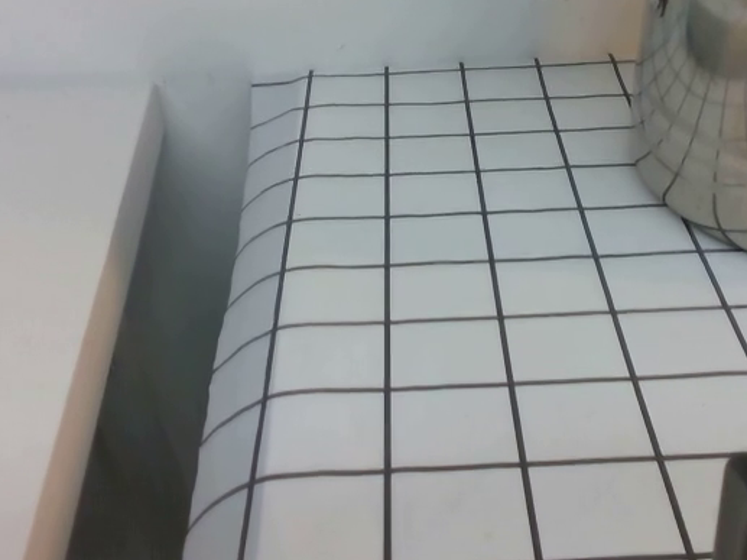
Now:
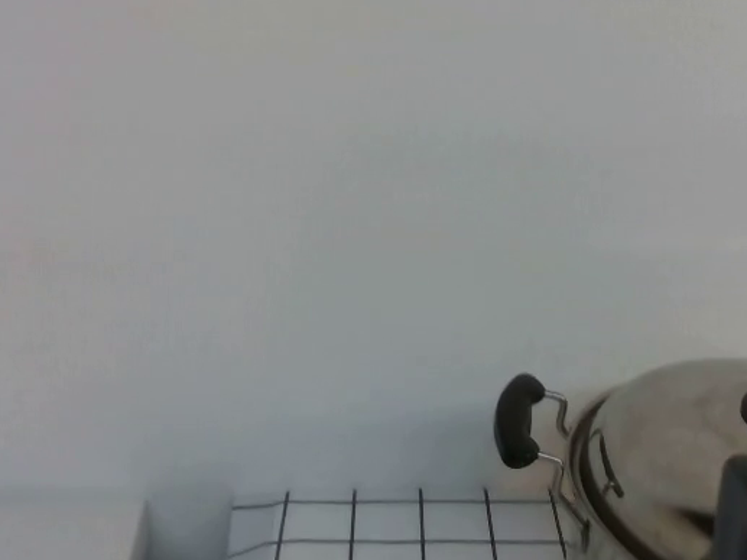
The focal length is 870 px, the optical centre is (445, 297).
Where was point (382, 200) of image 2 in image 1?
out of view
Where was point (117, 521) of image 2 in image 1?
[125, 103]
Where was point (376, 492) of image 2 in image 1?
[411, 65]
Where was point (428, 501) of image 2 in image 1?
[470, 69]
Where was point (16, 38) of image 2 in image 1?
out of view
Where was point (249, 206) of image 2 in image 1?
out of view
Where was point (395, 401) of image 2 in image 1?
out of view
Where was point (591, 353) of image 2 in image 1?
out of view
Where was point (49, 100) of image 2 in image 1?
out of view
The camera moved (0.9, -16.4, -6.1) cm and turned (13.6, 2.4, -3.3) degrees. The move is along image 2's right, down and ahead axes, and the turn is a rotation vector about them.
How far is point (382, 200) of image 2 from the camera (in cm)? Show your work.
Match in image 1: out of view, so can't triangulate
Depth by eye ~ 56.4 cm
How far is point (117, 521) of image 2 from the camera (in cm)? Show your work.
Match in image 1: (125, 103)
Lens distortion: small
With the camera's turn undone = (125, 103) rotated by (-13.6, -2.4, 3.3) degrees = (98, 292)
Disparity in y = 292 - 521 = -229 px
Pixels from centre = 292 - 297 = -5 px
Depth = (focal length * move down - pixels from centre * move ahead) / disparity = (870 * (-16.4) - (-5) * (-6.1)) / (-229) = (-14268 - 30.5) / (-229) = -14298.5 / (-229) = 62.4 cm
